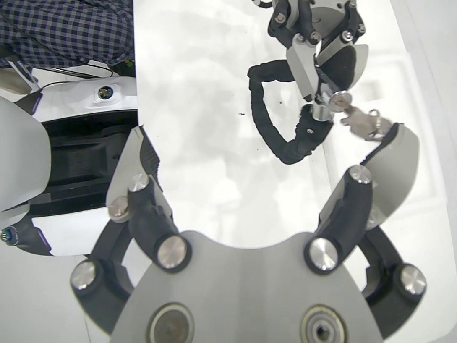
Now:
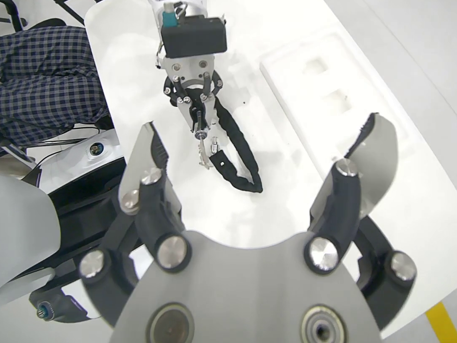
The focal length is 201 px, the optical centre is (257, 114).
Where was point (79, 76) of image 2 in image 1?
[109, 12]
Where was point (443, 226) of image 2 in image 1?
[431, 288]
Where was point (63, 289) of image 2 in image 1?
[33, 220]
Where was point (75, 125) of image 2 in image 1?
[90, 61]
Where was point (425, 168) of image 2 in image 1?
[437, 229]
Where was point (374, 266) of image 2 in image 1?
on the gripper
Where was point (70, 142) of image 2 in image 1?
[80, 76]
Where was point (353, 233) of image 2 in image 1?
on the gripper
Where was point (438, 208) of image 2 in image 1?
[433, 270]
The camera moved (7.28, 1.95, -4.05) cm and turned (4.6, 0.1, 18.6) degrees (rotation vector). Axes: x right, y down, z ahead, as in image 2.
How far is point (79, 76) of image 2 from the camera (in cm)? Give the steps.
Match in image 1: (109, 12)
Lens distortion: too large to triangulate
Estimated depth ≈ 62.1 cm
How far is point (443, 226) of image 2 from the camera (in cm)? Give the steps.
Match in image 1: (431, 288)
Lens distortion: too large to triangulate
Estimated depth ≈ 37.9 cm
